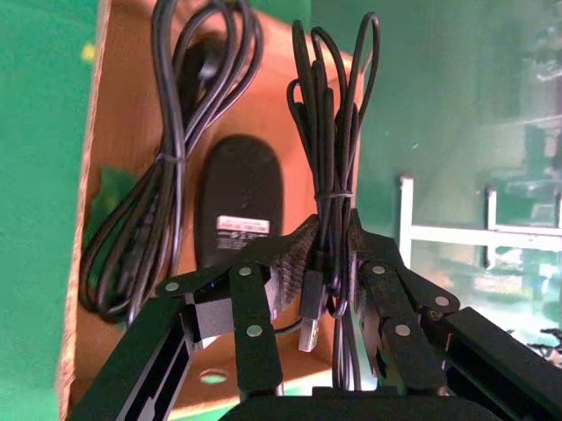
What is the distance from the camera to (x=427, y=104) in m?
1.609

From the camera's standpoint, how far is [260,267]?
0.117 m

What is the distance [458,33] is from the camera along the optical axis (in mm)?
1749

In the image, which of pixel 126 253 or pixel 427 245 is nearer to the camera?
pixel 126 253

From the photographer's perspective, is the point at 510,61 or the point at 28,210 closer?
the point at 28,210

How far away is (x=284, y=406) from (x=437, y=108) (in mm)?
1808

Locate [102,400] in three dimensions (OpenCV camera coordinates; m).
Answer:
(-0.034, 0.036, 0.074)

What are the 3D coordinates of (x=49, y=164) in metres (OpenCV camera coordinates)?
(-0.129, -0.026, 0.222)

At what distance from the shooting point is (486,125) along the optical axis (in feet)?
6.358

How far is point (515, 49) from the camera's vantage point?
2151 millimetres

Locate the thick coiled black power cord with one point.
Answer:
(153, 211)

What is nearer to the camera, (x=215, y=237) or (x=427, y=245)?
(x=215, y=237)

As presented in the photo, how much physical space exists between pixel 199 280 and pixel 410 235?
149.2 cm

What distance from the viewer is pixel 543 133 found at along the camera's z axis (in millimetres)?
2393

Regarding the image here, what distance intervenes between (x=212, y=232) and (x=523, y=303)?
2.281 meters

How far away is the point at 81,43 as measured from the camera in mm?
231

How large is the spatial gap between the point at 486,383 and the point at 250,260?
7.1cm

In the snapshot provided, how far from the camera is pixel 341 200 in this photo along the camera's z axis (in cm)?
14.0
